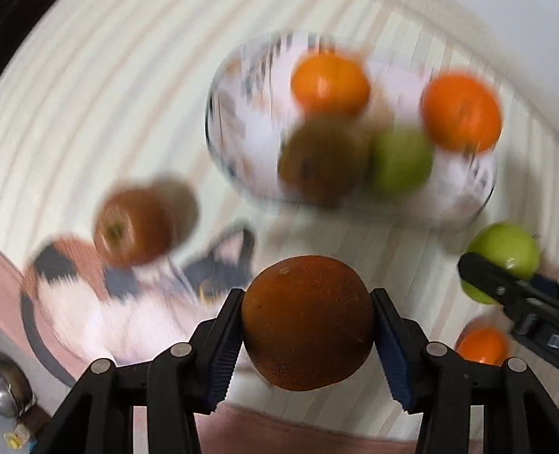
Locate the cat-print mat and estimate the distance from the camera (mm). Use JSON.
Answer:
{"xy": [118, 323], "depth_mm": 218}

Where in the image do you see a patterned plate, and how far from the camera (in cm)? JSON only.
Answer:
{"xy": [248, 136], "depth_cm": 23.0}

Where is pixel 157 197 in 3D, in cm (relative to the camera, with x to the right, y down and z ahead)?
(-10.1, -2.4, 21.9)

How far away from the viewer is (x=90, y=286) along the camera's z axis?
218 mm

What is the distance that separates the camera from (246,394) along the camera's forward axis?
0.225 metres

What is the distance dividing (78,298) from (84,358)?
0.063 m

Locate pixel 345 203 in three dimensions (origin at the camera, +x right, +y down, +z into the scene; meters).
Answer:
(0.054, -0.019, 0.231)

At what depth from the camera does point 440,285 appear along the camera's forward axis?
0.810 ft

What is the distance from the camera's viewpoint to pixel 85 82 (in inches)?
8.87

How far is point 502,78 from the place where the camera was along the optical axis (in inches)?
10.30

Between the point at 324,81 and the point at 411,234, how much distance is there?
0.518ft

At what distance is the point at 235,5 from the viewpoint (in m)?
0.244

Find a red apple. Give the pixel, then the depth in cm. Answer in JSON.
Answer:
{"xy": [133, 227], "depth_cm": 17.4}

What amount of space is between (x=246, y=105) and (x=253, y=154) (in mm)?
45

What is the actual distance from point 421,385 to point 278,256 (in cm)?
18.0

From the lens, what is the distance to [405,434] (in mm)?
234

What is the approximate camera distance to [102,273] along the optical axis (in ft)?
0.721

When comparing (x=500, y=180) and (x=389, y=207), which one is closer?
(x=389, y=207)

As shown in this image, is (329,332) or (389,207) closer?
(329,332)

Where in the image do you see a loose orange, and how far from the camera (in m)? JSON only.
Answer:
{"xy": [480, 346], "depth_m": 0.206}

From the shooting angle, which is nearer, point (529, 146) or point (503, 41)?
point (503, 41)

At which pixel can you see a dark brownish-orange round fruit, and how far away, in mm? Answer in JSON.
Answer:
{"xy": [307, 331], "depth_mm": 91}
